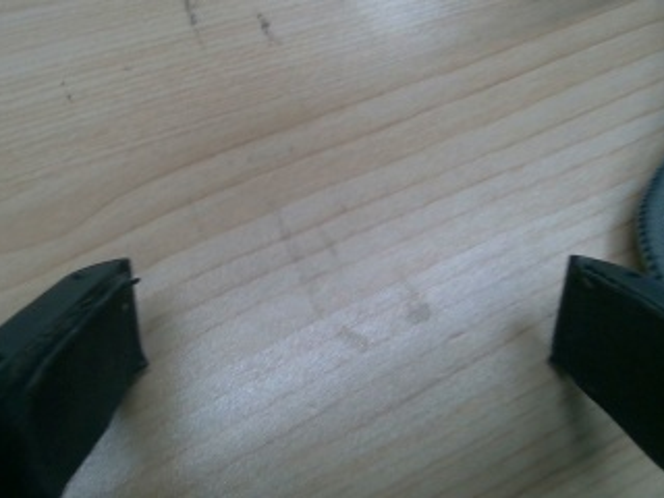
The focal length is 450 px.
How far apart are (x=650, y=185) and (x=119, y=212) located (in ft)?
0.49

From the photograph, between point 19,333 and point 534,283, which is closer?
point 19,333

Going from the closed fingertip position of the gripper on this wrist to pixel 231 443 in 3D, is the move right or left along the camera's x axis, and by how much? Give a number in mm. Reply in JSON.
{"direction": "left", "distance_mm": 24}

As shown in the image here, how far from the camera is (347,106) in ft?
0.46

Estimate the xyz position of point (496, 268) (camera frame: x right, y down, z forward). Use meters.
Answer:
(0.043, 0.005, 0.121)

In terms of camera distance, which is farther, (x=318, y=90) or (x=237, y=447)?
(x=318, y=90)

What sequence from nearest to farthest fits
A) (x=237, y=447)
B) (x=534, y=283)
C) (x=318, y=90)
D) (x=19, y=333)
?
1. (x=19, y=333)
2. (x=237, y=447)
3. (x=534, y=283)
4. (x=318, y=90)

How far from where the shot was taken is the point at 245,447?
0.10 m

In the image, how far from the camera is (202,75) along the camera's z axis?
14.3 cm

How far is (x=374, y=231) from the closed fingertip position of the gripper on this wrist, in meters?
0.02

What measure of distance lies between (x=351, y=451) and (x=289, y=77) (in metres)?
0.11

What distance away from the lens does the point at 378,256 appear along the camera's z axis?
119 millimetres

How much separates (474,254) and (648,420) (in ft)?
0.18

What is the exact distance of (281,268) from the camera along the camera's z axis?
0.12 m

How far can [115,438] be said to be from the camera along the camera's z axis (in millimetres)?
99

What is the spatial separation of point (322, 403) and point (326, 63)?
0.351 ft

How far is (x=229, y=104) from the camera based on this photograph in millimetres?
138

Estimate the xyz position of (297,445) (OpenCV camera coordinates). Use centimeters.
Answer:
(-0.8, 4.4, 10.1)

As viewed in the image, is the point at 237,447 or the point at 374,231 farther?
the point at 374,231

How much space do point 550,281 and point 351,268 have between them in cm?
5.2

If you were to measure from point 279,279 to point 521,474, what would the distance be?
7.1 cm

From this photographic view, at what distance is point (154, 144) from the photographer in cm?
13.0

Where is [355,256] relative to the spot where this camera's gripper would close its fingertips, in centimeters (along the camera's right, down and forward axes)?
(0.5, -0.6, 0.5)

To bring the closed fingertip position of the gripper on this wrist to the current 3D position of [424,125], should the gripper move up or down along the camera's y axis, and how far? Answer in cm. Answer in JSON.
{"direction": "up", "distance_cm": 4.5}

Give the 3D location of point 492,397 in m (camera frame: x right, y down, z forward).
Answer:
(0.037, 0.034, 0.106)

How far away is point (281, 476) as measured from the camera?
99mm

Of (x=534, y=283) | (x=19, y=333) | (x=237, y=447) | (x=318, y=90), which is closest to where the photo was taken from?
(x=19, y=333)
